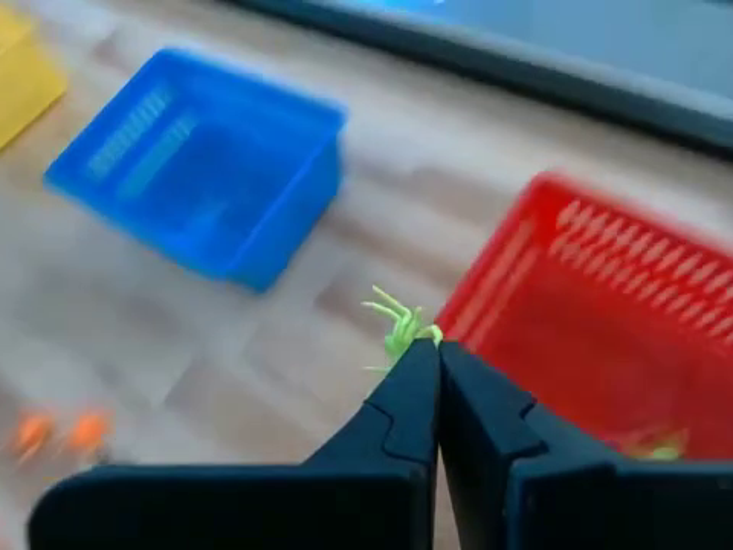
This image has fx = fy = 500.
How far off is the red basket @ (691, 291) from whoever took this picture?

Around 0.22 meters.

How far off is the surface at (211, 382) from whoever took this picture?

Around 0.29 meters.

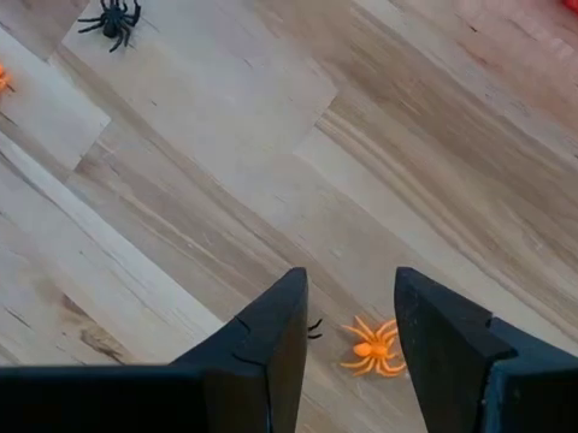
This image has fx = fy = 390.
How far off is the bench @ (289, 158) from whoever took this picture?

Around 0.20 meters.

How far off is the orange spider @ (372, 347) from whoever took this picture?

Around 0.19 meters.

